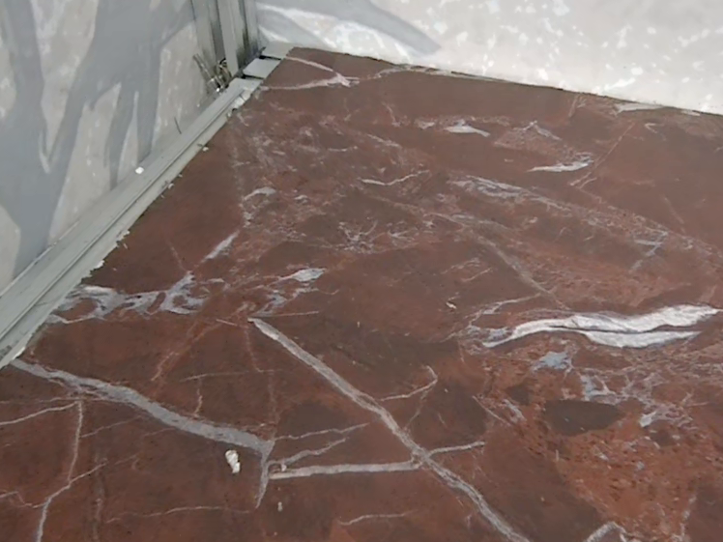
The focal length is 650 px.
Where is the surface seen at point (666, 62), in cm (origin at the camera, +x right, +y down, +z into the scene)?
(19.1, -12.0, 41.2)

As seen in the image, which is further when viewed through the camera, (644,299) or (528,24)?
(528,24)

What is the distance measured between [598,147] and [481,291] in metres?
0.13

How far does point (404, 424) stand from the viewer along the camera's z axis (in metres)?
0.22

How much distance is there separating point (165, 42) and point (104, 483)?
0.32m

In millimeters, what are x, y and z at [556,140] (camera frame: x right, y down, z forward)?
(107, -65, 358)

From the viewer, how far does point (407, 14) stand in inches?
17.78

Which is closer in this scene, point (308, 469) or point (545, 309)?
point (308, 469)

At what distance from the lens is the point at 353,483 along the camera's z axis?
206 millimetres

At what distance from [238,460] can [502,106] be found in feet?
0.85

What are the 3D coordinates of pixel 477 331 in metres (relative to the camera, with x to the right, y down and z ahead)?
(0.046, 0.023, 0.255)

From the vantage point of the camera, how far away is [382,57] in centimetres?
47.3

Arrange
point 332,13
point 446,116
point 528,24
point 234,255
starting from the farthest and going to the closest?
point 332,13
point 528,24
point 446,116
point 234,255

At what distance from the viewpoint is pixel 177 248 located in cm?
29.3

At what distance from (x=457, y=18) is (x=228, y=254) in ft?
0.80

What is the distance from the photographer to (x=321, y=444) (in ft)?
0.71

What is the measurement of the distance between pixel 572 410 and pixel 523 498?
40 mm

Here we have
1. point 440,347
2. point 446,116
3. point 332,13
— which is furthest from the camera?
point 332,13

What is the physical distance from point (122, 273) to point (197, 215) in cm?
4.6

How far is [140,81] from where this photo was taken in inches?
16.89

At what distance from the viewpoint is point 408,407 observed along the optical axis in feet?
0.75

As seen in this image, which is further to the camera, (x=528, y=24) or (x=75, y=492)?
(x=528, y=24)

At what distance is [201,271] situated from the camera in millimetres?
282
